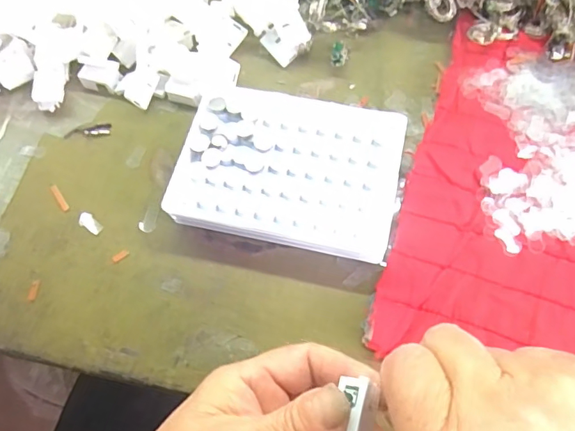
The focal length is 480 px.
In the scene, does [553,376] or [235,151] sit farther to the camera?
[235,151]

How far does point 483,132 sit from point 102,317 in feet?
0.870

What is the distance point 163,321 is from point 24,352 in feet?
0.257

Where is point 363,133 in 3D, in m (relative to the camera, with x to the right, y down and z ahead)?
(0.048, -0.051, 0.300)

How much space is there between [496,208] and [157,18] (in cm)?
26.8

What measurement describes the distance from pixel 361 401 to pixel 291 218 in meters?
0.116

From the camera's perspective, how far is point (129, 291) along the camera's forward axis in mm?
288

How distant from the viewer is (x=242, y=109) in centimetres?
30.6

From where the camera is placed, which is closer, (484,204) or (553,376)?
(553,376)

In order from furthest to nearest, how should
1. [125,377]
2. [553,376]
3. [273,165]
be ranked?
[273,165]
[125,377]
[553,376]

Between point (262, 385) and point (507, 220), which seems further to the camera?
point (507, 220)

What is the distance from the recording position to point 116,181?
32.0 cm

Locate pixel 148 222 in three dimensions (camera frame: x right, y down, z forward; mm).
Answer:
(-88, 4, 305)

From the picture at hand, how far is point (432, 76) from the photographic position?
0.346 metres

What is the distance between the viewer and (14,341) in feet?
0.900

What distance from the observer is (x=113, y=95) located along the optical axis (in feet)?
1.149

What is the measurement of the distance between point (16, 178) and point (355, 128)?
0.745 ft

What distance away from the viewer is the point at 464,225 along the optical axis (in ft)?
0.946

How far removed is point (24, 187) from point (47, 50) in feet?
0.335

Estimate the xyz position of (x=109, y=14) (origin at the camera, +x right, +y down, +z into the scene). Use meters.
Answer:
(-0.128, -0.145, 0.347)

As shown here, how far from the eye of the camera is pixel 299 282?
11.19 inches

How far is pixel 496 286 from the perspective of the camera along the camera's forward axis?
273 millimetres

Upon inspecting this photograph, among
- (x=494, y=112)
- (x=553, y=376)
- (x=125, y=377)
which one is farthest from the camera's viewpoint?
(x=494, y=112)
